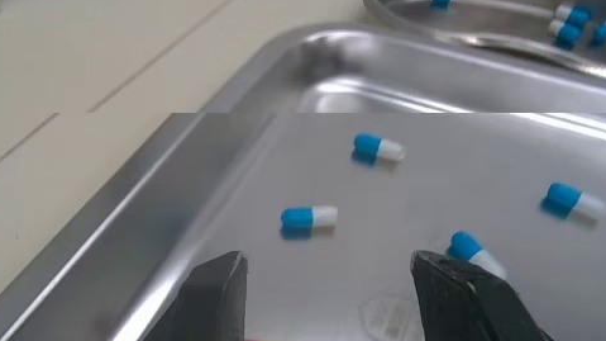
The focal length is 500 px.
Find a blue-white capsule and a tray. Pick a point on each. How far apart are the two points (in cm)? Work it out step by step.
Blue-white capsule: at (296, 216), depth ≈ 18.6 cm
Tray: at (505, 9), depth ≈ 31.2 cm
Difference across the image ≈ 18.5 cm
Depth difference = 31.2 - 18.6 = 12.6 cm
Straight-line distance = √(difference across the image² + depth difference²) = √(18.5² + 12.6²) = 22.4 cm
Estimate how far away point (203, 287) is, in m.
0.078
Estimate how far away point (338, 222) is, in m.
0.192
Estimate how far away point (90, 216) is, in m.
0.160
